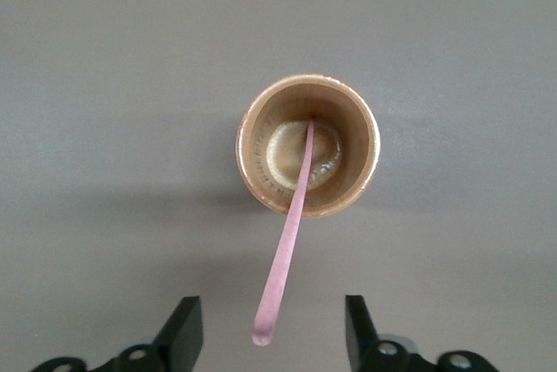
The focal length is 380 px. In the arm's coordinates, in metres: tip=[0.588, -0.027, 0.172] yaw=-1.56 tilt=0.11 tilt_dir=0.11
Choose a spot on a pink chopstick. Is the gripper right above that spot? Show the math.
Pink chopstick: pixel (286, 240)
Where the gripper would land: (272, 312)
Error right in the picture ~ 0.005 m
Error up in the picture ~ 0.026 m
Picture right, in the arm's axes = (cos(yaw), sin(yaw)) = (cos(-1.56), sin(-1.56)) = (0.011, -1.000)
Picture up, in the arm's axes = (-sin(yaw), cos(yaw)) = (1.000, 0.011)
Move = error right * picture right + error up * picture up = 0.005 * (0.011, -1.000) + 0.026 * (1.000, 0.011) = (0.026, -0.005) m
Goal = tip + move = (0.588, -0.027) + (0.026, -0.005) = (0.614, -0.032) m
Distance to move = sqrt(0.026**2 + (-0.005)**2) = 0.026 m
Lined up (within 0.02 m)? 0.026 >= 0.02, so no
